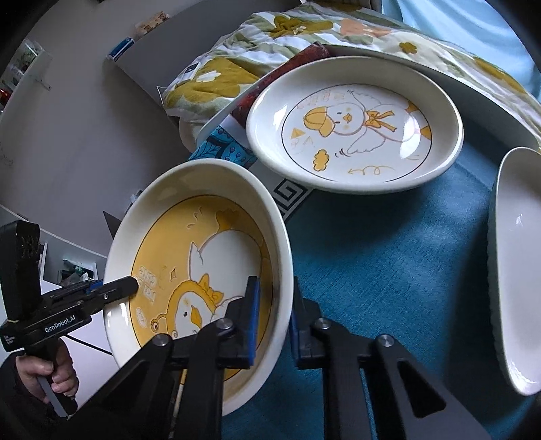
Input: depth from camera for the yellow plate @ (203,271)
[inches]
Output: 5.8
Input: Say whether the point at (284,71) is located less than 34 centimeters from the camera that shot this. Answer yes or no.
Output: yes
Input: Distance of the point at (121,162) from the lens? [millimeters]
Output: 745
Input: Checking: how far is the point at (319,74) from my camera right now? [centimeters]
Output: 16.0
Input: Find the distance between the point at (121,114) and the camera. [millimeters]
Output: 616
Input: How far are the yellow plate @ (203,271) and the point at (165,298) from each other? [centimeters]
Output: 4.5
